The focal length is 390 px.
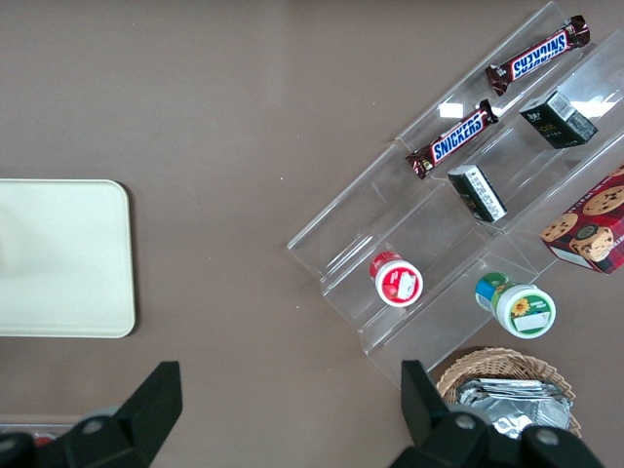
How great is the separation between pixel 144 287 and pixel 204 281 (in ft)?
0.320

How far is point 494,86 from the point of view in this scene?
53.6 cm

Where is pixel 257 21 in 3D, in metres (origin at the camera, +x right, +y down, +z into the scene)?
(-0.088, -0.306, 0.567)

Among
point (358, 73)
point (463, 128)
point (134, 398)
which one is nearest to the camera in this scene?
point (134, 398)

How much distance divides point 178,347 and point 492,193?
1.740 feet

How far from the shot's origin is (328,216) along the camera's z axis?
604mm

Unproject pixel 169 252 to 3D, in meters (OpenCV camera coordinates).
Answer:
(-0.239, 0.034, 0.621)

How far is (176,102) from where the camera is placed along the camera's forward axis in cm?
58.6

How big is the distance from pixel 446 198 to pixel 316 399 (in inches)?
15.47

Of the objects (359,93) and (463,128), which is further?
(359,93)

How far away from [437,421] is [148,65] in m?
0.630

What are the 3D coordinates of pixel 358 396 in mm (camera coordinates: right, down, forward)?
(67, 277, 648)

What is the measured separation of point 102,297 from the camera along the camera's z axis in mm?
632

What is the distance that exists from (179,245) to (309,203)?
218 millimetres

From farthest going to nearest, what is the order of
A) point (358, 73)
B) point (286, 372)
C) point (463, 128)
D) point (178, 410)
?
point (286, 372), point (358, 73), point (463, 128), point (178, 410)

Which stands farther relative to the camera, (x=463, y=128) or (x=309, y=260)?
(x=309, y=260)

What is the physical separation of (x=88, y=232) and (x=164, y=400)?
23.12 inches

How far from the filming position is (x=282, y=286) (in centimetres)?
62.4

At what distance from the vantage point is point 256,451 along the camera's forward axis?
0.671m

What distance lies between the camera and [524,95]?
0.533 metres

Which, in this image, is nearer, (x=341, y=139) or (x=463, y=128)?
(x=463, y=128)

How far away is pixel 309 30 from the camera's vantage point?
56.7 centimetres

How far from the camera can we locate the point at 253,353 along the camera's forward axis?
0.642m
